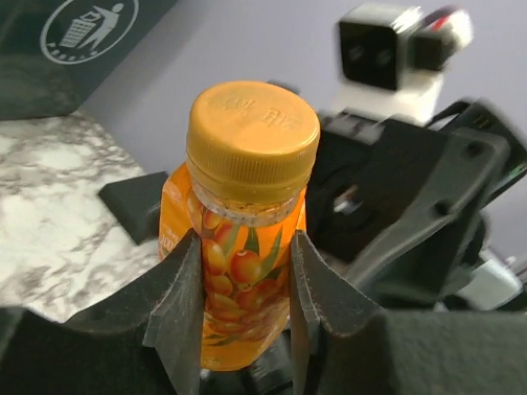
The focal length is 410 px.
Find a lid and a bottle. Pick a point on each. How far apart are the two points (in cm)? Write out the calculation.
Lid: at (254, 134), depth ~ 11.0 cm
Bottle: at (237, 187), depth ~ 11.1 cm
Gap across the image ~ 1.5 cm
Depth gap = 11.1 - 11.0 = 0.1 cm
Total distance = sqrt(gap across the image**2 + depth gap**2) = sqrt(1.5**2 + 0.1**2) = 1.5 cm
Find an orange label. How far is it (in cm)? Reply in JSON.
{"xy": [245, 259], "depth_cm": 12.7}
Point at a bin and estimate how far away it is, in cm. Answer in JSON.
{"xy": [38, 14], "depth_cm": 42.5}
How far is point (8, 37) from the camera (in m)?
0.428
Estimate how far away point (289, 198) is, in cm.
11.9
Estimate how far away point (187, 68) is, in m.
0.703
